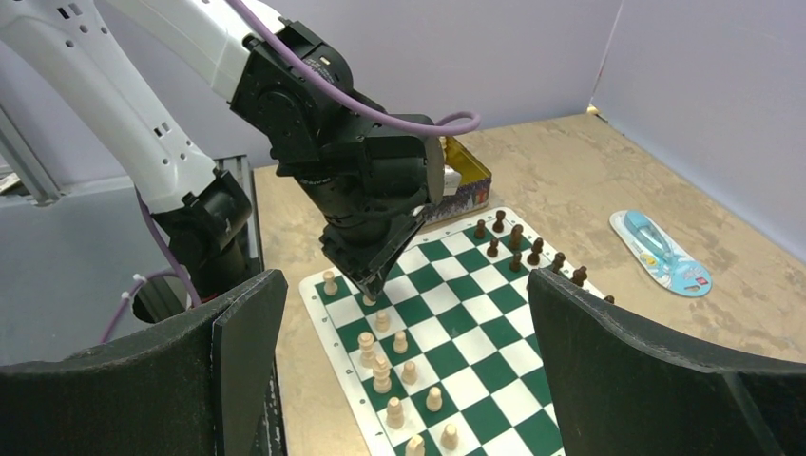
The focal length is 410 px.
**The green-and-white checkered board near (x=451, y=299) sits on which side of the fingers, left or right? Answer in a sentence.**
Aligning the TCP with the green-and-white checkered board requires a shift to the right.

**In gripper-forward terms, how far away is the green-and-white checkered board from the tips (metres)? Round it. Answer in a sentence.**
Measured along the approach axis, the fingertips are short of the green-and-white checkered board by 0.17 meters.

